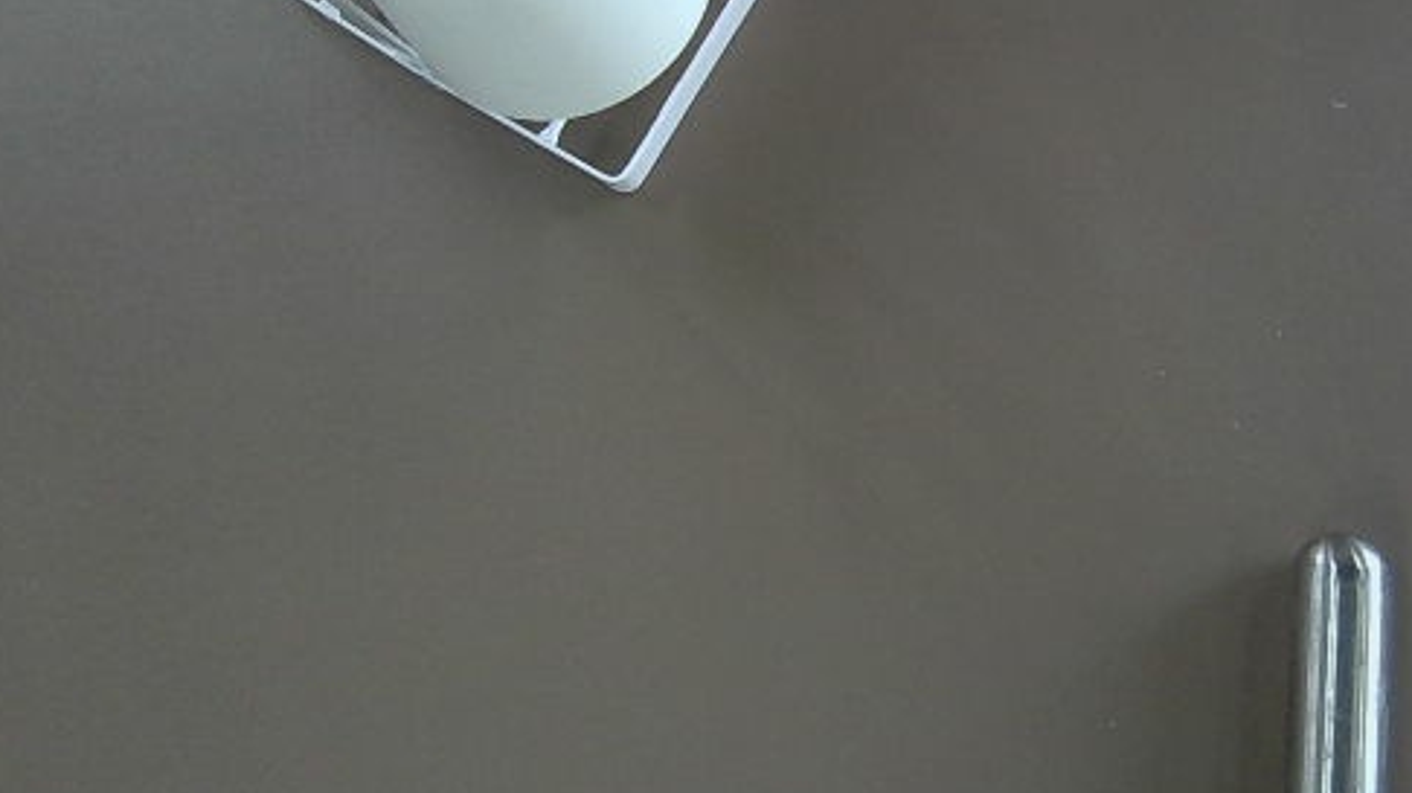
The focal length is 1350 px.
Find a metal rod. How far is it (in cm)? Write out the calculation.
Position in the image: (1346, 591)
Edges: (1295, 751), (1385, 754)
Apparent size = sqrt((1385 - 1295)^2 + (754 - 751)^2) = 90 px
Actual size: about 2.2 cm
Depth = focal length * actual size / apparent size = 1350 * 2.2 / 90 = 33.0 cm
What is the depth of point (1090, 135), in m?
0.39
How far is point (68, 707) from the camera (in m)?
0.37
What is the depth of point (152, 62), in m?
0.40
